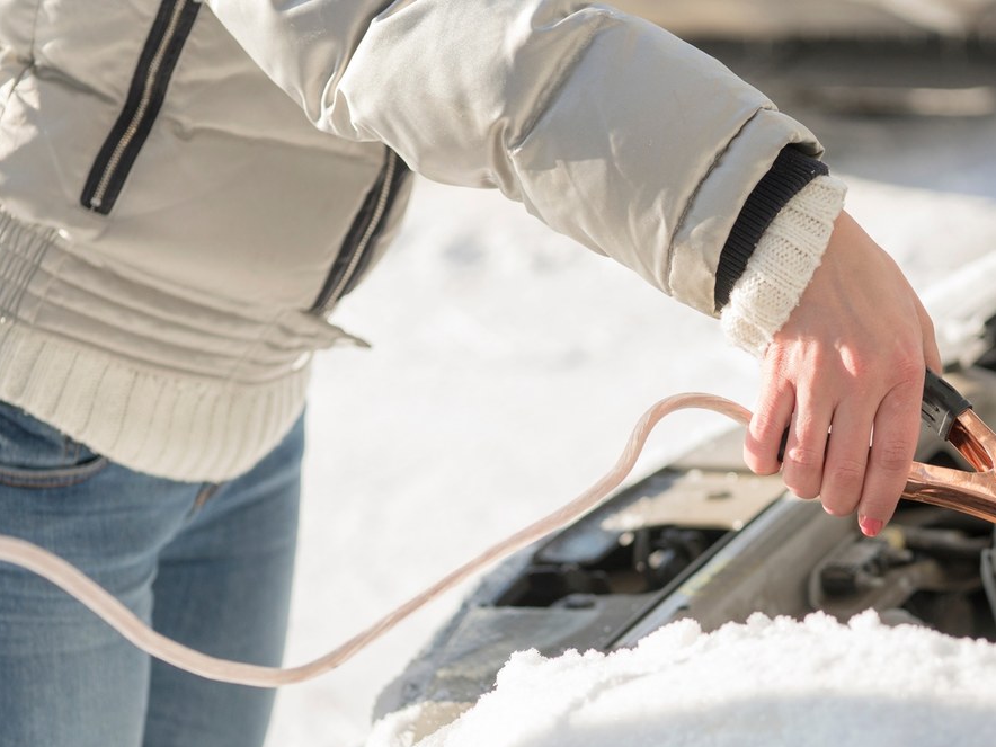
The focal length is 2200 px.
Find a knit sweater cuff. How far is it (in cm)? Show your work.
Pixel: (782, 265)
Edges: (737, 345), (832, 177)
Span in pixels = sqrt((832 - 737)^2 + (345 - 177)^2) = 193 px
True span ≈ 8.1 cm
Depth = focal length * true span / span in pixels = 2200 * 8.1 / 193 = 92.3 cm
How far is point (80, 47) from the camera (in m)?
1.065
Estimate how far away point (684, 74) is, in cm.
92.8
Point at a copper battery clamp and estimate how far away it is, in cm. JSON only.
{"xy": [995, 479], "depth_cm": 104.3}
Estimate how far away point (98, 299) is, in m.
1.115
